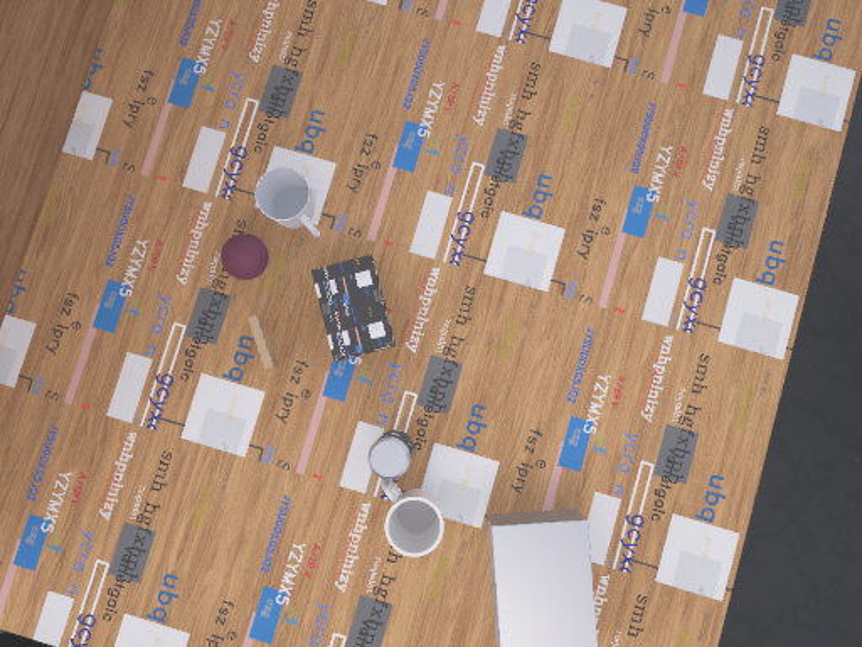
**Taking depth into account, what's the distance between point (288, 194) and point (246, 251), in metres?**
0.122

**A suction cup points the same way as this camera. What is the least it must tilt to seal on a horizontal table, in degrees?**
5

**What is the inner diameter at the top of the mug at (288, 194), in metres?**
0.073

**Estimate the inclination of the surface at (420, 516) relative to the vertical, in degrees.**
90

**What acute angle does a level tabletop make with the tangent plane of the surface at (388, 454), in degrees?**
0

